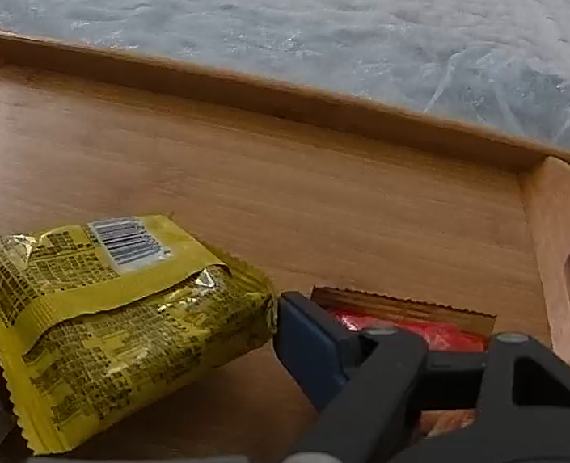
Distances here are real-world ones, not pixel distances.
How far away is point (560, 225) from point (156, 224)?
186mm

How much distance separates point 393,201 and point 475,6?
1.472ft

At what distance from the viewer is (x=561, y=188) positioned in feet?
0.886

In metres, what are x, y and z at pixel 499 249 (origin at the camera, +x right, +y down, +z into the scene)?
(0.094, 0.010, 0.252)

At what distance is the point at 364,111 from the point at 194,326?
195mm

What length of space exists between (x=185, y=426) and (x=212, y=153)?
144 mm

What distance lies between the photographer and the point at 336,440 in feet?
0.227

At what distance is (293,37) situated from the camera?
1.378 ft

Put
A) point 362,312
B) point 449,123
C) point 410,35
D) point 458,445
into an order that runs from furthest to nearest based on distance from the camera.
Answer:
point 410,35 > point 449,123 > point 362,312 > point 458,445

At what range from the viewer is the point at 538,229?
10.36 inches

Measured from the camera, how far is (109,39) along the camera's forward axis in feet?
1.223

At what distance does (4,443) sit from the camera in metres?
0.130

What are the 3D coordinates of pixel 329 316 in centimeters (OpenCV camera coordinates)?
(0.9, 1.7, 12.2)

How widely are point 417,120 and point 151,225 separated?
18.3cm

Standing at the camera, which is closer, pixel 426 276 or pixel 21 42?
pixel 426 276

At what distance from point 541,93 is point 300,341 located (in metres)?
0.290

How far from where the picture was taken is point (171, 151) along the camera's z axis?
27.1cm

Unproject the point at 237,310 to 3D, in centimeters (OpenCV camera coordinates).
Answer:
(-1.1, 1.9, 14.1)

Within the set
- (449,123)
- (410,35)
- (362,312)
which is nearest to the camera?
(362,312)

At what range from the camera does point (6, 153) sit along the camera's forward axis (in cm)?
25.0

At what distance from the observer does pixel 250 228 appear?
23.7 centimetres

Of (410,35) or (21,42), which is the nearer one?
(21,42)

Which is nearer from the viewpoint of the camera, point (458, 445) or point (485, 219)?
point (458, 445)
